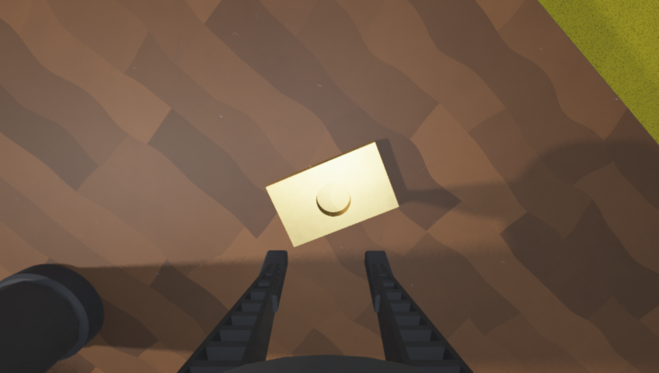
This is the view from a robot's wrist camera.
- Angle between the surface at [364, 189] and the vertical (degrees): 90
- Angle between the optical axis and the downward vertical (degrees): 12
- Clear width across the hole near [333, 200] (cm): 3
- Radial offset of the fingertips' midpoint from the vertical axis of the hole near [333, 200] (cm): 1
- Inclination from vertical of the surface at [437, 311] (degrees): 90
